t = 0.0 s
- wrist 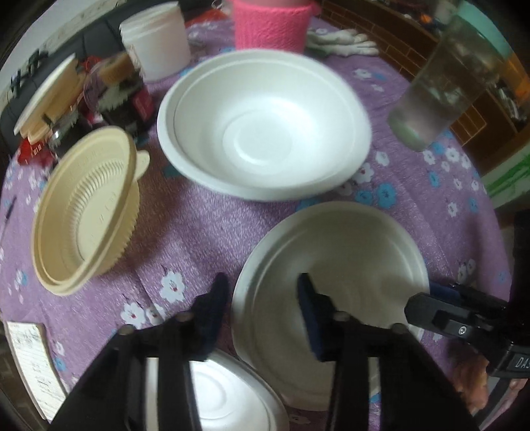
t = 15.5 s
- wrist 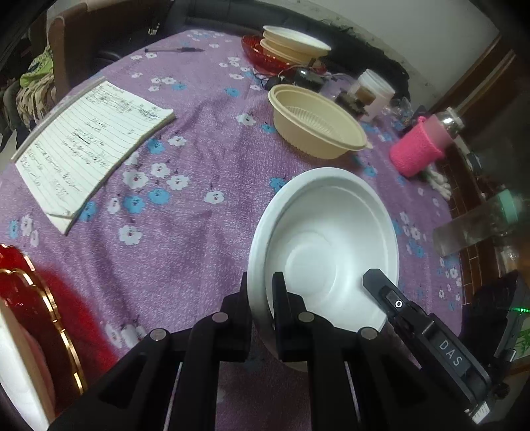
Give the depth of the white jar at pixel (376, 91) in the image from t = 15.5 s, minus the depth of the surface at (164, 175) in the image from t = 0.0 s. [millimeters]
136 millimetres.
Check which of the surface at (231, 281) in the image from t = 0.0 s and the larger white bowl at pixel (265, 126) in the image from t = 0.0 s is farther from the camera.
The larger white bowl at pixel (265, 126) in the image from t = 0.0 s.
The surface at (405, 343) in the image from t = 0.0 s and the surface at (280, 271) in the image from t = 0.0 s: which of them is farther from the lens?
The surface at (280, 271) in the image from t = 0.0 s.
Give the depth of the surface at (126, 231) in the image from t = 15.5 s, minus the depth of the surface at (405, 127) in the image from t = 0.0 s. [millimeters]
-26 millimetres.
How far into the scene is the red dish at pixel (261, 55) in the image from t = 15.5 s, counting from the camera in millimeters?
About 283 millimetres.
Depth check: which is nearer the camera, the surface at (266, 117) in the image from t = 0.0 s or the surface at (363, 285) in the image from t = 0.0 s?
The surface at (363, 285) in the image from t = 0.0 s.
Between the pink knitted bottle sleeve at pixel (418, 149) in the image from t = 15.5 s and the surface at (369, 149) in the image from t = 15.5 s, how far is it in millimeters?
About 105 millimetres.
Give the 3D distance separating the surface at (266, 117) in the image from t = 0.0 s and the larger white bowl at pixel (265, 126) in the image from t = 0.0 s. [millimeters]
About 9 millimetres.
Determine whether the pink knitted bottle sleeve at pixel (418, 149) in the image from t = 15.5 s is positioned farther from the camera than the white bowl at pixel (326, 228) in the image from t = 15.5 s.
Yes.
